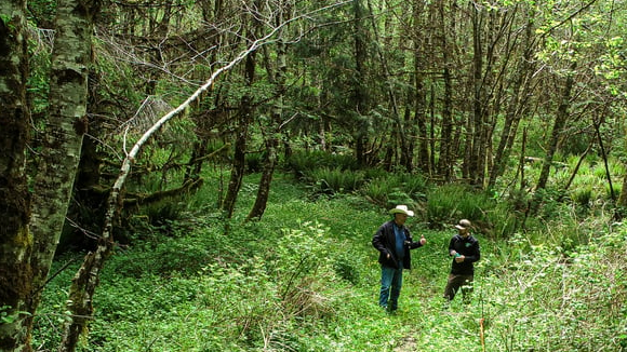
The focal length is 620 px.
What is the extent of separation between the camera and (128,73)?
8.62 meters

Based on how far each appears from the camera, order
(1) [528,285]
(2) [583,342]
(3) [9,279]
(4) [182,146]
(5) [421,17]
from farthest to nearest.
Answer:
(5) [421,17] > (4) [182,146] > (1) [528,285] > (2) [583,342] > (3) [9,279]

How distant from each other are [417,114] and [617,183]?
280 inches

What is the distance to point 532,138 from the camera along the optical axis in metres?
23.9

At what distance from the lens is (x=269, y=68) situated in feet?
47.5

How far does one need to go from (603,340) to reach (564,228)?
21.7 ft

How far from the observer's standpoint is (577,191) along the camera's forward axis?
17.8 metres

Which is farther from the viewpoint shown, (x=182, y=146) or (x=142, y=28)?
(x=142, y=28)

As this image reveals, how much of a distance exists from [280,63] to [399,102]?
654 cm

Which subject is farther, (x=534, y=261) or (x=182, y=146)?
(x=182, y=146)

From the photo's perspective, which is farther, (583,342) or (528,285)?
(528,285)

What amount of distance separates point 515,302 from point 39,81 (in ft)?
24.9

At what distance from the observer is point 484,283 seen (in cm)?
1020

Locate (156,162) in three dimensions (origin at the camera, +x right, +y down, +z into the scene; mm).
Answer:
(-3586, -245, 15994)

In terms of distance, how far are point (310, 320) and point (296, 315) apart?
0.22 meters

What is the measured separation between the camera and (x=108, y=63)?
8.84 metres

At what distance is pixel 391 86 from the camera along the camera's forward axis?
1855 cm

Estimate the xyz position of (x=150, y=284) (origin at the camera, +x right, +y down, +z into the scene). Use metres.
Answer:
(-2.36, 1.68, 9.90)

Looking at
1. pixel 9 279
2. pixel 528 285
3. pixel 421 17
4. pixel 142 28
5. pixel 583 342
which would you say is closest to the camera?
pixel 9 279

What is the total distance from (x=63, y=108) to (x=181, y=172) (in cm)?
1239

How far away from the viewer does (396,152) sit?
2242cm

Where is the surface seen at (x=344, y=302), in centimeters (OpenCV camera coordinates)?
(53, 205, 988)

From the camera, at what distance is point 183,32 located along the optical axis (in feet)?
43.9
